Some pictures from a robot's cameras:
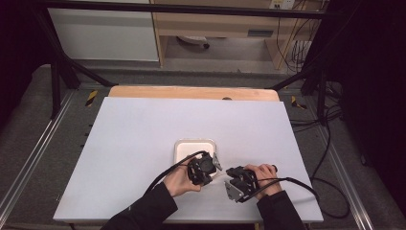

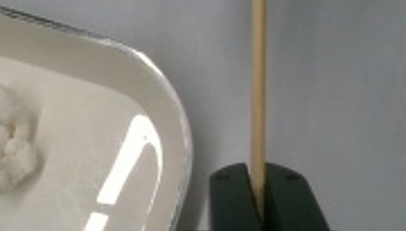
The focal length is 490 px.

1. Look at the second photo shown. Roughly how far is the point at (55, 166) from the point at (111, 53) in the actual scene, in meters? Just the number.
0.036
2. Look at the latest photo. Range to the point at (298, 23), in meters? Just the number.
0.146
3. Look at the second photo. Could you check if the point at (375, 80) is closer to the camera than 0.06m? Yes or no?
no
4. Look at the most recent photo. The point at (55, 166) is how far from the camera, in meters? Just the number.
0.136
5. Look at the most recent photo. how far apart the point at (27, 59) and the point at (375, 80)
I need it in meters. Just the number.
0.099
